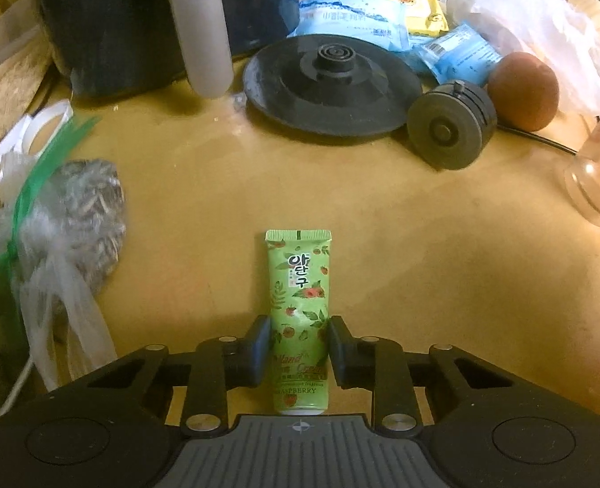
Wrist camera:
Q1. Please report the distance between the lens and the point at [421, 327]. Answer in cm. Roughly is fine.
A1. 16

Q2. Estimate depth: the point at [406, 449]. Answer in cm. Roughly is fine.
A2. 5

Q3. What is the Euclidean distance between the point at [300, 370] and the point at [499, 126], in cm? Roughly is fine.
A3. 26

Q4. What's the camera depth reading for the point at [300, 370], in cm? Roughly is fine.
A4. 13

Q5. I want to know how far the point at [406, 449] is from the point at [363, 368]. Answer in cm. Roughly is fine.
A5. 4

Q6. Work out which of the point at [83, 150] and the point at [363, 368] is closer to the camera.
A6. point at [363, 368]

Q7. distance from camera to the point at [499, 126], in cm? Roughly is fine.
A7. 24

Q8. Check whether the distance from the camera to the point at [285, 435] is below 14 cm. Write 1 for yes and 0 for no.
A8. 1

